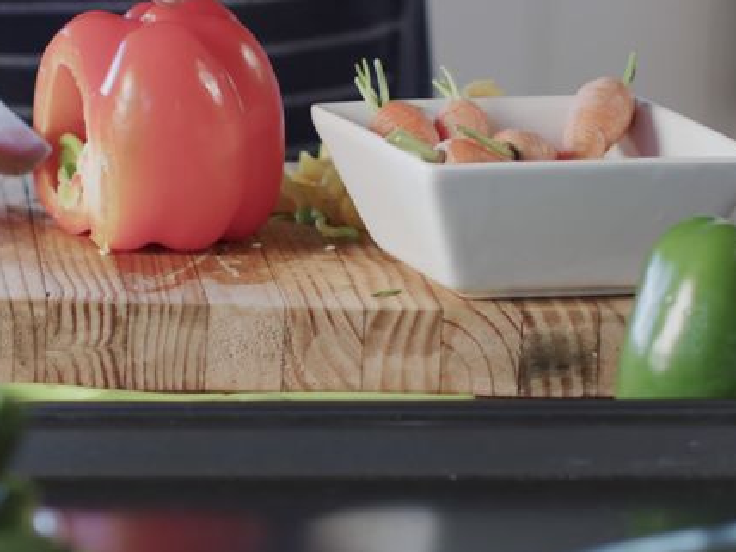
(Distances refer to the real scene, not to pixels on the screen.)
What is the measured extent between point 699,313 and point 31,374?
1.22 ft

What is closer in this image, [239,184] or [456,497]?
[456,497]

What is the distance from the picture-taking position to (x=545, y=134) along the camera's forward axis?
1.42 meters

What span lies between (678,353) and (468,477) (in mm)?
160

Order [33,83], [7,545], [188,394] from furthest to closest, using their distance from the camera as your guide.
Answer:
[33,83]
[188,394]
[7,545]

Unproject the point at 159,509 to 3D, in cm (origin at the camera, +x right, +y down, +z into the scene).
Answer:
(-9, 10, 95)

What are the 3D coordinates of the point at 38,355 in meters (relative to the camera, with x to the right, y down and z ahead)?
(-0.18, 0.04, 1.25)

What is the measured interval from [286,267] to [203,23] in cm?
17

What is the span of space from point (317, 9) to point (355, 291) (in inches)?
25.9

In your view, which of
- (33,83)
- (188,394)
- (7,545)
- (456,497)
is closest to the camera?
(7,545)

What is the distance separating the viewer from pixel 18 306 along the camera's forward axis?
125cm

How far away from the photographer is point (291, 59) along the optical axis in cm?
189

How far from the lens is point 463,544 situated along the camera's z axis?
937 mm

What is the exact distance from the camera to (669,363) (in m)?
1.11

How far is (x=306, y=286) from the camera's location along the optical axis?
130 cm

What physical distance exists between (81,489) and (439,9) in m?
2.91

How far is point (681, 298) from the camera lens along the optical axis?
1.11m

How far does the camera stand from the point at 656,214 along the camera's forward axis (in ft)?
4.20

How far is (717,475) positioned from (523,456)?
9 centimetres

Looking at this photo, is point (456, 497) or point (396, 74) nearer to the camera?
point (456, 497)

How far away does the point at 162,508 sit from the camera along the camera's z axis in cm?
95

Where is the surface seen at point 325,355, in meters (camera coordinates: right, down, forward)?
(-0.02, 0.04, 1.27)

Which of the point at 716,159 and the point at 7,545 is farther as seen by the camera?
the point at 716,159
